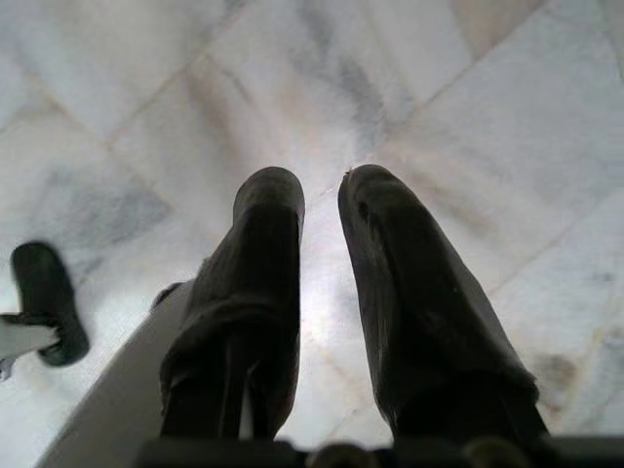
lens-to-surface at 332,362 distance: 25.5 inches.
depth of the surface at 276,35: 22.6 inches.
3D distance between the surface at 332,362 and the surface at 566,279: 17.2 inches.
